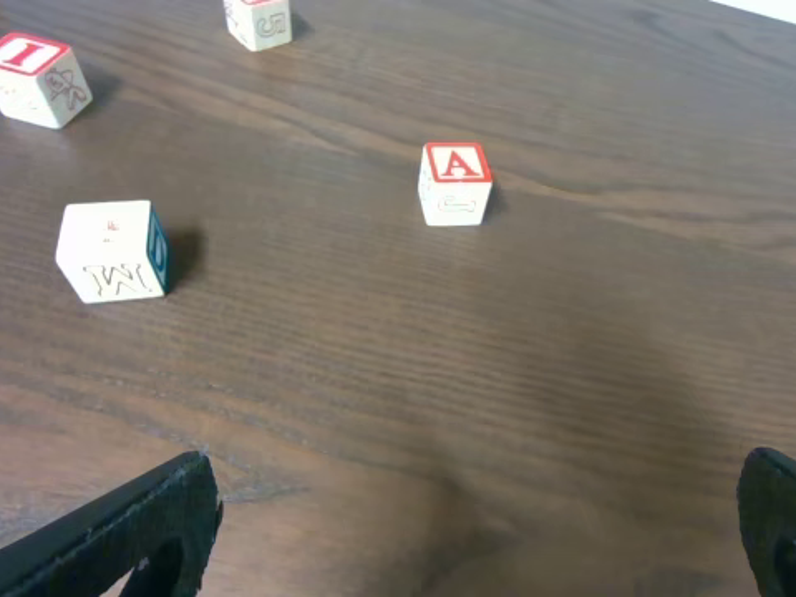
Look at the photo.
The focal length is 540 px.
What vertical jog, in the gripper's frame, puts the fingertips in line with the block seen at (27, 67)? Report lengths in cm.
The TCP, moving up or down in the gripper's own frame to center on the block seen at (27, 67), needs to go 6.5 centimeters up.
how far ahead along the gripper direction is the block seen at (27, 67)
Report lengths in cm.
It's 19.9 centimeters.
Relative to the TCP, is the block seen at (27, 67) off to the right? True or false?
False
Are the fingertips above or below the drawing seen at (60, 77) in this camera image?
In the camera image, the fingertips are below the drawing seen at (60, 77).
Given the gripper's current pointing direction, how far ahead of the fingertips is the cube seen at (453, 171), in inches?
7.4 inches along the approach axis.
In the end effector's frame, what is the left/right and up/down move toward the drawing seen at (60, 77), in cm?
The gripper should go 20.2 centimeters left and 6.1 centimeters up.
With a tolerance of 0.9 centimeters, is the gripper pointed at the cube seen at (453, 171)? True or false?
False
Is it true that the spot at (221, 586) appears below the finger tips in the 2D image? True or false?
True.
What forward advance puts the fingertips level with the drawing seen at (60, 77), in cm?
Something like 20.9 centimeters.
